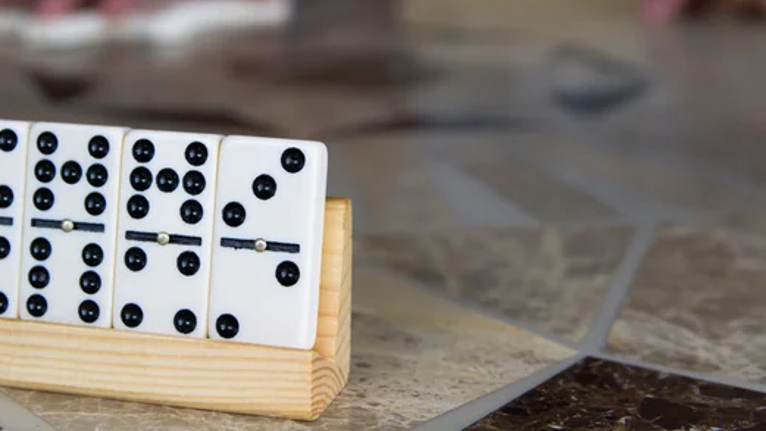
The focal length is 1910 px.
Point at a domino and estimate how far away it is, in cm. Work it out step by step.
Location: (268, 241)
Edges: (262, 344), (274, 139)
Size in the image = √((274 - 262)² + (344 - 139)²) = 205 px
Real size ≈ 5.1 cm
Depth = focal length · real size / size in the image = 1910 · 5.1 / 205 = 47.5 cm
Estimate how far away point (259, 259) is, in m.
0.473
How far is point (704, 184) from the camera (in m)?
0.620
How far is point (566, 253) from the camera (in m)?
0.565
